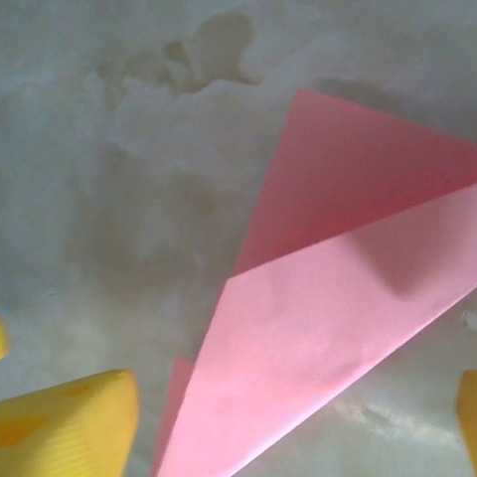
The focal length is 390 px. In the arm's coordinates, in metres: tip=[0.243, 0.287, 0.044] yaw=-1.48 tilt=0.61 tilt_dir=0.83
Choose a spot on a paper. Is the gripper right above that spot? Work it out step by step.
Paper: at (328, 290)
Going straight down, the gripper lands at: (330, 363)
Gap right in the picture ≈ 0.002 m
Gap up in the picture ≈ 0.023 m
Picture right, in the arm's axes = (cos(yaw), sin(yaw)) = (cos(-1.48), sin(-1.48)) = (0.091, -0.996)
Picture up, in the arm's axes = (-sin(yaw), cos(yaw)) = (0.996, 0.091)
Move = gap right × picture right + gap up × picture up = 0.002 × (0.091, -0.996) + 0.023 × (0.996, 0.091) = (0.023, 0.000) m
Target = tip + move = (0.243, 0.287) + (0.023, 0.000) = (0.266, 0.287) m
Length of the move = √(0.023² + 0.000²) = 0.023 m
Lined up (within 0.02 m)? 0.023 ≥ 0.02, so no
